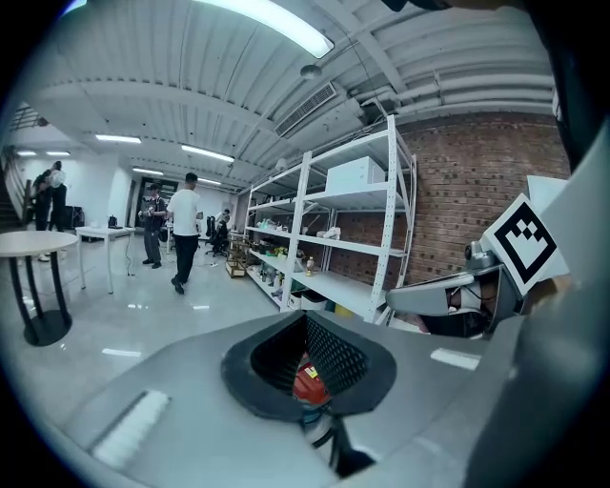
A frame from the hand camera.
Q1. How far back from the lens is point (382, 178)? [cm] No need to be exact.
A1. 111 centimeters.

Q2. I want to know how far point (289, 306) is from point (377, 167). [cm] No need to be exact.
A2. 161 centimeters.

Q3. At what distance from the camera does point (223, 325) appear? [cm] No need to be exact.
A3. 123 centimeters.

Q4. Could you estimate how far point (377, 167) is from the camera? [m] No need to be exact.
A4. 1.05 meters.

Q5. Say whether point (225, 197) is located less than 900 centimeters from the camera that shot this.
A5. Yes.

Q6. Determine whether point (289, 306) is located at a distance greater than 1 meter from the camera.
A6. Yes.

